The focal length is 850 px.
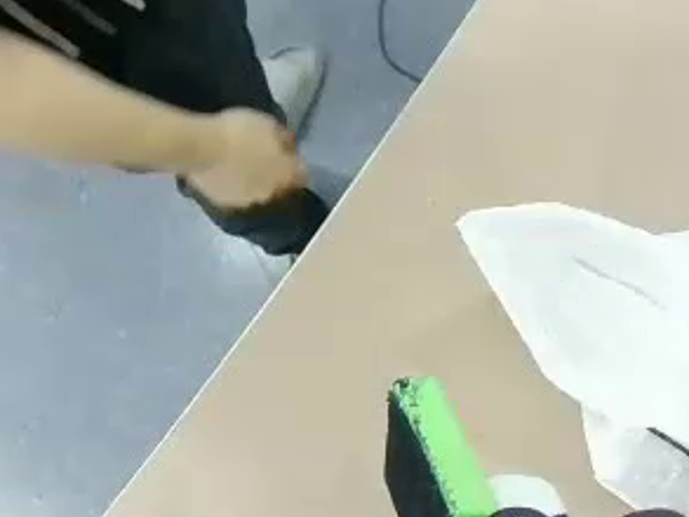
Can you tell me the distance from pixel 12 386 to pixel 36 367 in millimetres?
64

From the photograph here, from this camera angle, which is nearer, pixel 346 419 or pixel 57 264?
pixel 346 419

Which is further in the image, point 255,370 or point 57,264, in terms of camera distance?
point 57,264

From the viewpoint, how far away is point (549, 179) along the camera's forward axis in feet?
1.51

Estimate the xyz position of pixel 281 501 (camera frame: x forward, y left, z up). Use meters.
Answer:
(0.450, 0.032, -0.133)

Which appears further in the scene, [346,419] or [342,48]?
[342,48]

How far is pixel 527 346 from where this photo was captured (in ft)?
1.44

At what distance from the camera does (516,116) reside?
47.1 centimetres

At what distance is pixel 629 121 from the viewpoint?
0.46 meters

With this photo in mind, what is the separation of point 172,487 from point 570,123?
0.993 feet

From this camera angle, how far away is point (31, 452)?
1.50 m

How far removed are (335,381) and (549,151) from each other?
0.567ft

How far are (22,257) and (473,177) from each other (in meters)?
1.34

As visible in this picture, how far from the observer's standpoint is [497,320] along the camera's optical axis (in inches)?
17.66

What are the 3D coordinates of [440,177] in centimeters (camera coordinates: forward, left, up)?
(47.2, -5.5, 4.5)

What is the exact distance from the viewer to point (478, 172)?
0.47m

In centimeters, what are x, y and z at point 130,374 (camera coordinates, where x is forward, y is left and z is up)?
(149.7, 38.4, -21.5)

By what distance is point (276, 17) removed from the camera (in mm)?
1581

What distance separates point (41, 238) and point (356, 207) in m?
1.28

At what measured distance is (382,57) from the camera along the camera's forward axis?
1.52m

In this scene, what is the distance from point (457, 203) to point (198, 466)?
205 mm
